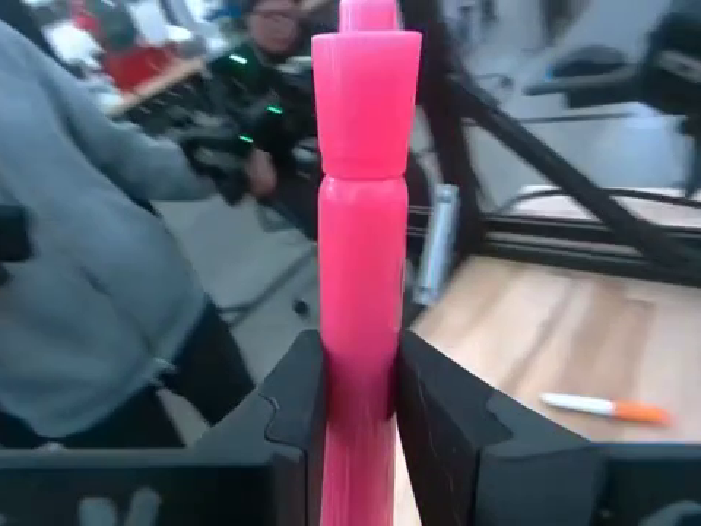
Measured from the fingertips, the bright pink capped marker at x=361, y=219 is 3.5 cm away.
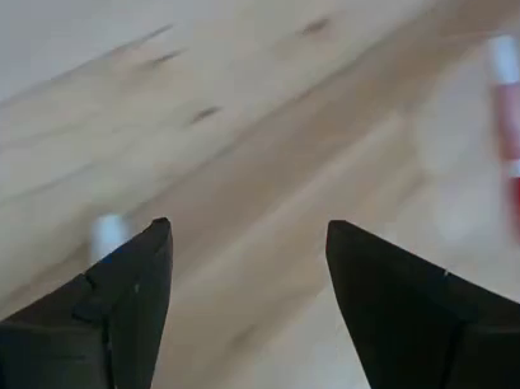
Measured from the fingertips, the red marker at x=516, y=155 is 23.4 cm away.
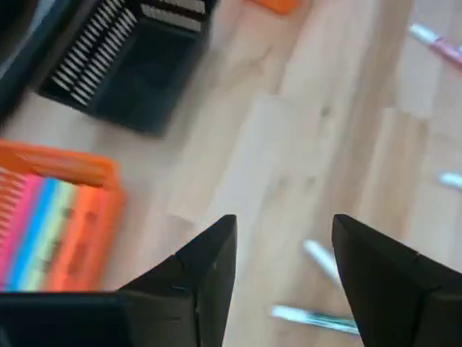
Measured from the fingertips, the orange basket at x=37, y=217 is 24.9 cm away.
